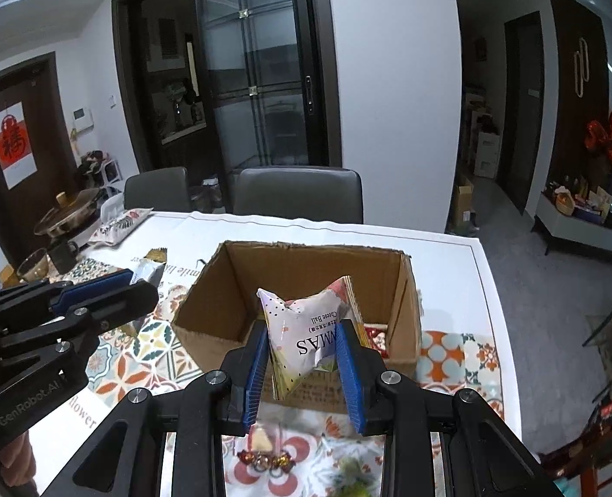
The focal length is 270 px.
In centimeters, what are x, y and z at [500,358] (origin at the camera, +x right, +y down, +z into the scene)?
(29.5, 16.3, 29.8)

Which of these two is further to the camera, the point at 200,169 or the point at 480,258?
the point at 200,169

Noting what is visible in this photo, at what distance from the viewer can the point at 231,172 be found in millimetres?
1689

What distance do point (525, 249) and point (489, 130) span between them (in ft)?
6.163

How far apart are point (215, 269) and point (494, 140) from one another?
11.453ft

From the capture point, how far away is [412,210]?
1351 millimetres

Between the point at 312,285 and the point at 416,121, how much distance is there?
110.3 cm

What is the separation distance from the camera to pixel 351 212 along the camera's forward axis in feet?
2.186

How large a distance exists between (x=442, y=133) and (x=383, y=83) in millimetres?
362

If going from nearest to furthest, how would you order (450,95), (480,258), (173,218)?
(480,258) → (173,218) → (450,95)

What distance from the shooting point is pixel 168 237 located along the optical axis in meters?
0.677

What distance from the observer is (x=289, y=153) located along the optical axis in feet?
4.896

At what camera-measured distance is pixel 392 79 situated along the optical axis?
99.3 centimetres

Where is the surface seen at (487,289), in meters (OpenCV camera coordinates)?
(0.344, 0.076, 0.417)

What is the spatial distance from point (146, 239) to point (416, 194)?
123.6 cm

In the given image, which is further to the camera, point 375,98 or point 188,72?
point 188,72

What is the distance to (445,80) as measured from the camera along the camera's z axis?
0.913 metres

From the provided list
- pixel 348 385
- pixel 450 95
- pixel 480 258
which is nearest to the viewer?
pixel 348 385

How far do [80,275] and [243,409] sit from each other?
2.651 feet

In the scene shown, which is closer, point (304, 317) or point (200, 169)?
point (304, 317)

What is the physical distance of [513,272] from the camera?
139.5 cm

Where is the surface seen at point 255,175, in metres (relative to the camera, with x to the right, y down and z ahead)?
(-0.144, -0.209, 0.735)

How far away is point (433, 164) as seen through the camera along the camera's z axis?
3.848 feet
